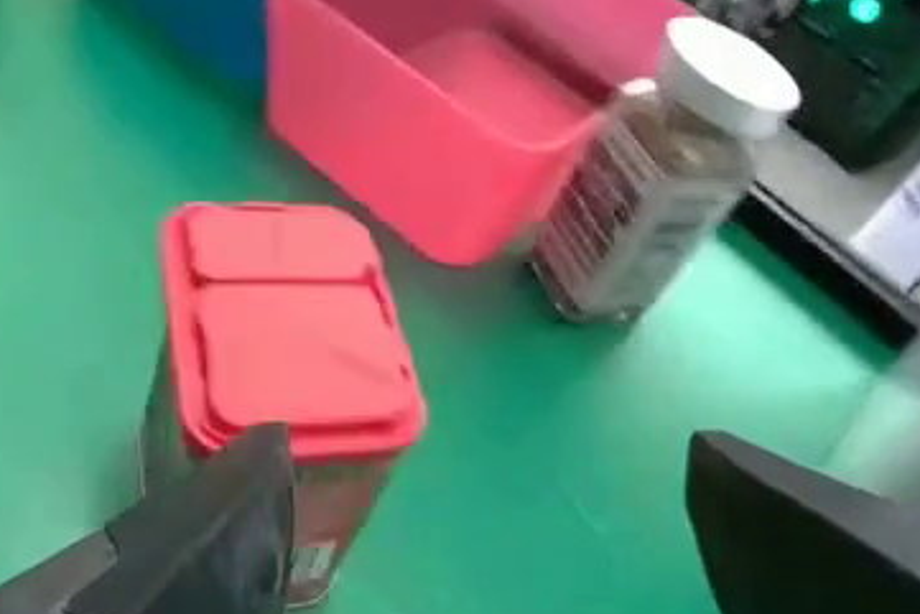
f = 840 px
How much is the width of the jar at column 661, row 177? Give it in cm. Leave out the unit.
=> 5.3
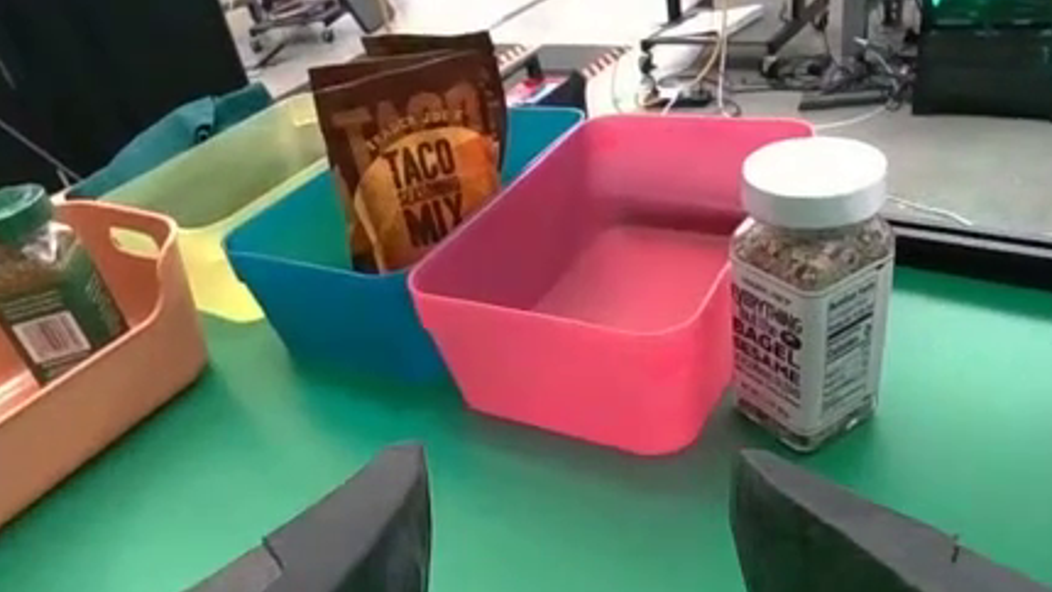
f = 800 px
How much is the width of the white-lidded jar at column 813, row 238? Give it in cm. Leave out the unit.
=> 5.2
